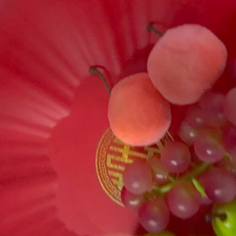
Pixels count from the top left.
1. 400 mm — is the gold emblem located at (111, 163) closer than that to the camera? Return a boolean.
True
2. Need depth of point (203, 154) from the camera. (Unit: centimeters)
Maybe 17.0 cm.
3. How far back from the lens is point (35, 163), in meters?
Roughly 0.230 m.
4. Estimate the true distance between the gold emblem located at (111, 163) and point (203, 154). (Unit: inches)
It's about 2.9 in.
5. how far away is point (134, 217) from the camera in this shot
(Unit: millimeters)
Looks like 213 mm.
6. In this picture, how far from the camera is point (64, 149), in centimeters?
Roughly 22.8 cm.
